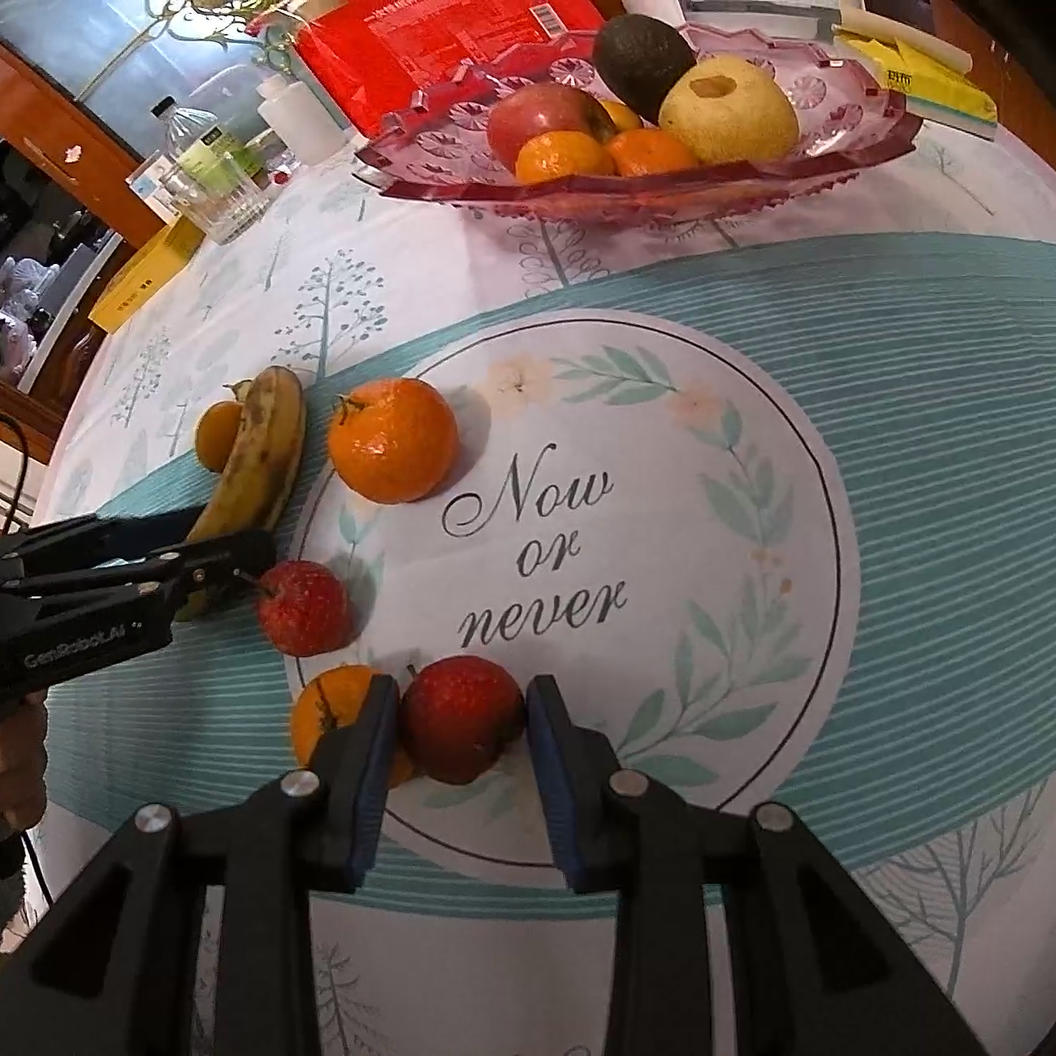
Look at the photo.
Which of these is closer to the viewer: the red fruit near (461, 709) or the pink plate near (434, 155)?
red fruit

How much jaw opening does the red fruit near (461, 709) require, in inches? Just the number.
1.3

